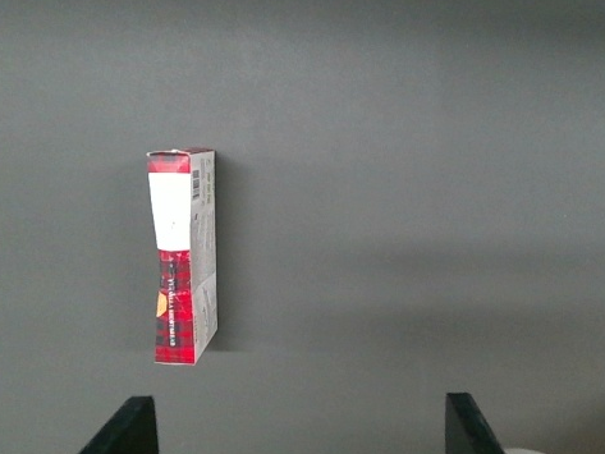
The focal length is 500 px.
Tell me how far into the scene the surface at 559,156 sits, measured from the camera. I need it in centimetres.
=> The surface at 559,156 sits about 51.2 cm away.
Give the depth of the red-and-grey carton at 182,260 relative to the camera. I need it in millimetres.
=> About 453 mm.
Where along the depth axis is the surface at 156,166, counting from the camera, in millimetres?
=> Estimated at 441 mm.
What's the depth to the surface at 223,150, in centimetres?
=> Maybe 53.1 cm.
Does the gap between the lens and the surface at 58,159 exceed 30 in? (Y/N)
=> N.
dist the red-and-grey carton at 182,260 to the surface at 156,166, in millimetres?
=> roughly 85 mm
